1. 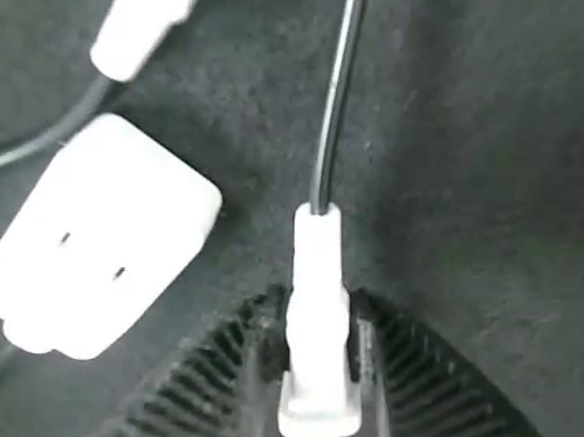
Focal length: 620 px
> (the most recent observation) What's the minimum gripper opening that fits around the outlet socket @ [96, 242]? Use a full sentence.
Side to side, the width of the outlet socket @ [96, 242] is about 30 millimetres.
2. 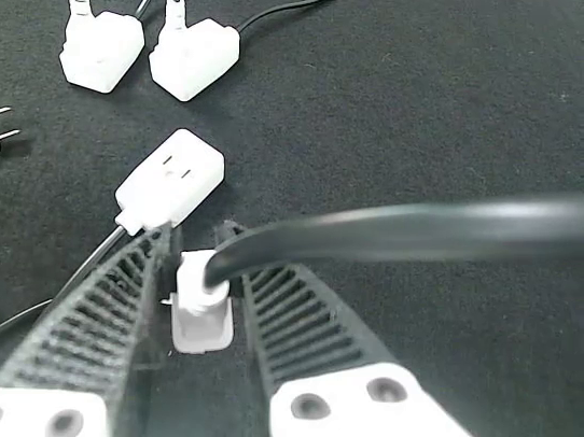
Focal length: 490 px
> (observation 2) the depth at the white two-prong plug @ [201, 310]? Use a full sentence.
The estimated depth of the white two-prong plug @ [201, 310] from the camera is 111 millimetres.
